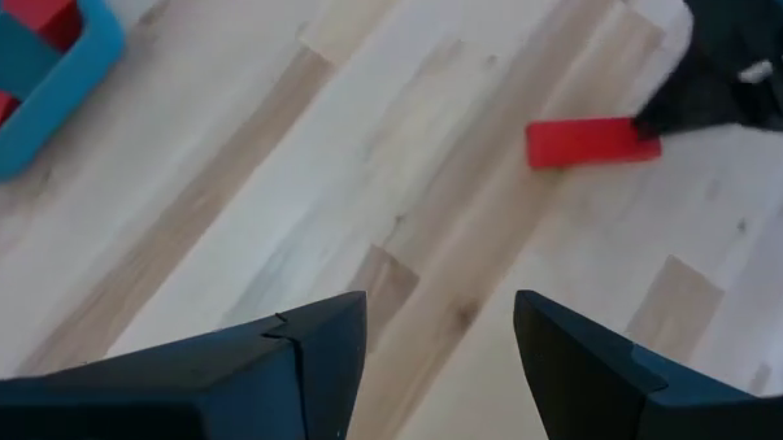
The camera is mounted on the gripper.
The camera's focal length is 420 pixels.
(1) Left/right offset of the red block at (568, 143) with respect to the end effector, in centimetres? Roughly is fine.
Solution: Right by 10cm
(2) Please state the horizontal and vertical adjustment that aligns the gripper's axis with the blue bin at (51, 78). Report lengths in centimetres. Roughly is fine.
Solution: Left by 21cm, up by 6cm
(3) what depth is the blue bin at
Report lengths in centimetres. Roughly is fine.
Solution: 24cm
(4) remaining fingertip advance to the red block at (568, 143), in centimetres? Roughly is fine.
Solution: 19cm
